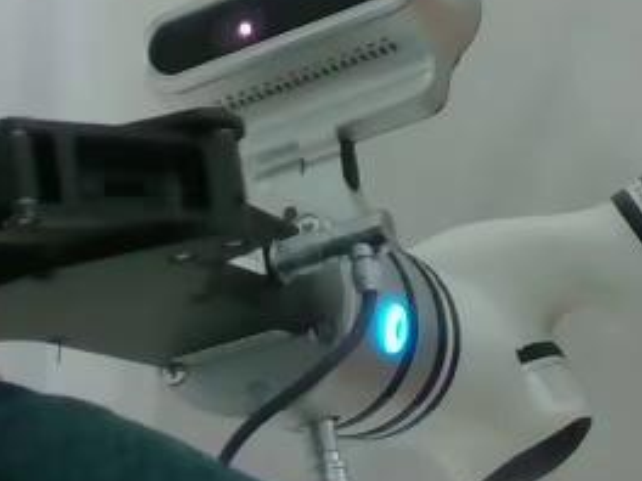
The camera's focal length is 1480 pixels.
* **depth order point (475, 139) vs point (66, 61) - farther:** point (475, 139)
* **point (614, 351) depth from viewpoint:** 1.46 metres
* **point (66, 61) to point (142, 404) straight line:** 0.41 metres
